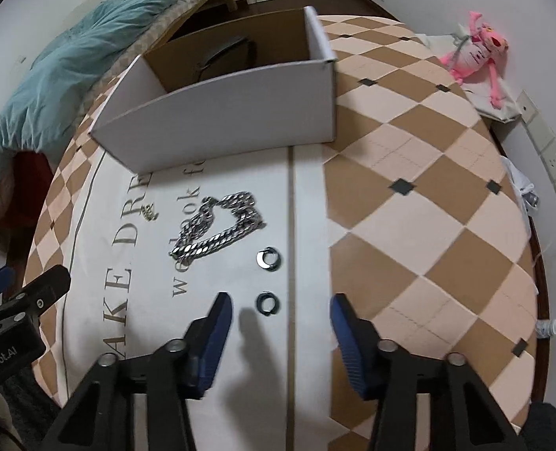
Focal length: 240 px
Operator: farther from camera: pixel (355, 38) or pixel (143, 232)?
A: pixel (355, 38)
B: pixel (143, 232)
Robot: A: pixel (355, 38)
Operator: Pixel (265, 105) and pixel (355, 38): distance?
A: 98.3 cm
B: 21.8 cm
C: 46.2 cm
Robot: B: 21.8 cm
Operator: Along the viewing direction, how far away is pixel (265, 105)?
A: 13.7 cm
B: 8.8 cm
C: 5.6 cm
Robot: A: 13.7 cm
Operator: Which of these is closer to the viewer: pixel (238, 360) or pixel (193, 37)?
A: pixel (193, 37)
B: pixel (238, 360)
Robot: B: pixel (238, 360)
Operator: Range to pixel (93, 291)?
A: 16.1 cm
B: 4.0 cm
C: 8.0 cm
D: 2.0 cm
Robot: A: 16.1 cm
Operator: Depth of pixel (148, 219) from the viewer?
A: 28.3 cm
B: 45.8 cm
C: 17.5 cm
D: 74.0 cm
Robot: C: 17.5 cm
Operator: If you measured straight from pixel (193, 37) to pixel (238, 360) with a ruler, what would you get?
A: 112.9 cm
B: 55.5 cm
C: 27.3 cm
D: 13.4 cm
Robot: C: 27.3 cm
